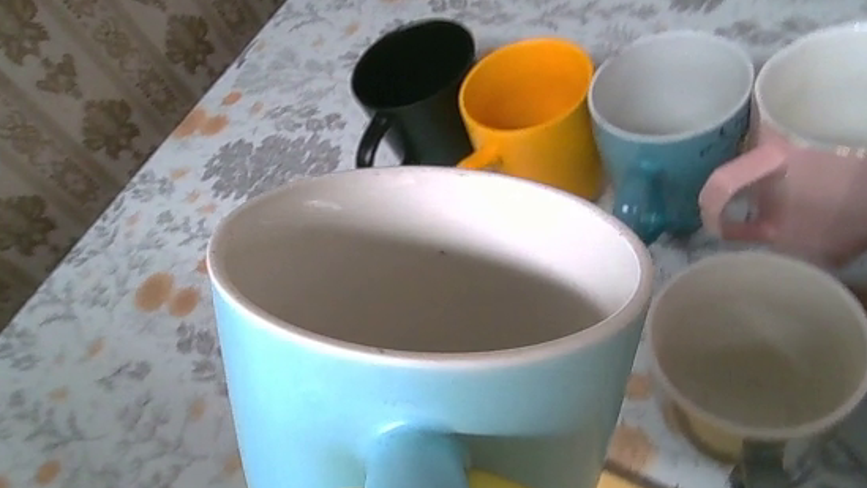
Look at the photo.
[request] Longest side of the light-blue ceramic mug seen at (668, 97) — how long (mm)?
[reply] 116
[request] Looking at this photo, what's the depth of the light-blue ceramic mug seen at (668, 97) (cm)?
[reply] 35.7
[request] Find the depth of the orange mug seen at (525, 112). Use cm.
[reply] 41.7
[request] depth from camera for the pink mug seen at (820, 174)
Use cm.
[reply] 27.6
